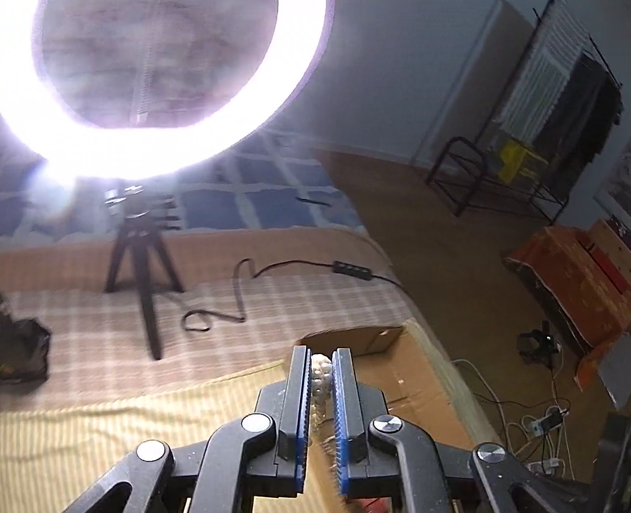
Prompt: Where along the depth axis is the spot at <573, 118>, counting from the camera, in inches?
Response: The depth is 59.5 in.

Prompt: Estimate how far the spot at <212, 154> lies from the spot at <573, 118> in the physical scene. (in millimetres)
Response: Close to 2233 mm.

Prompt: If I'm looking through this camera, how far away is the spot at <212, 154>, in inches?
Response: Its depth is about 10.9 in.

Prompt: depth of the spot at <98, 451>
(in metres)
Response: 0.248 m.

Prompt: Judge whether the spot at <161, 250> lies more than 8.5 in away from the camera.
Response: Yep

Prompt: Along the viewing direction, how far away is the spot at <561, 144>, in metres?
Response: 1.661 m from the camera.

